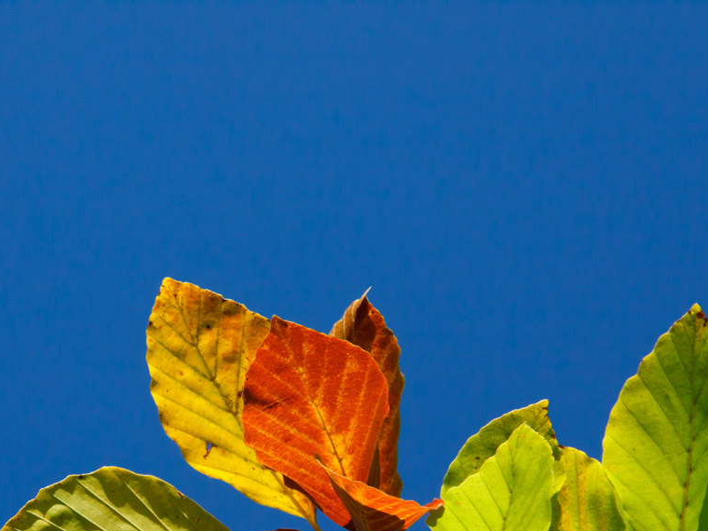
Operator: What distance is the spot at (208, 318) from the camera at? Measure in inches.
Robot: Roughly 13.2 inches.
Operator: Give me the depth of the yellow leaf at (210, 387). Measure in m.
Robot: Roughly 0.334 meters.
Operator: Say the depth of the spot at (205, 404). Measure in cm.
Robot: Roughly 33.5 centimeters.
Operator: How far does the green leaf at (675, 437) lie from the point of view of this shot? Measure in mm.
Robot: Roughly 351 millimeters.
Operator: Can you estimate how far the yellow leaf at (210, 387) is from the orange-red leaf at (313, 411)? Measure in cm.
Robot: Roughly 3.8 centimeters.
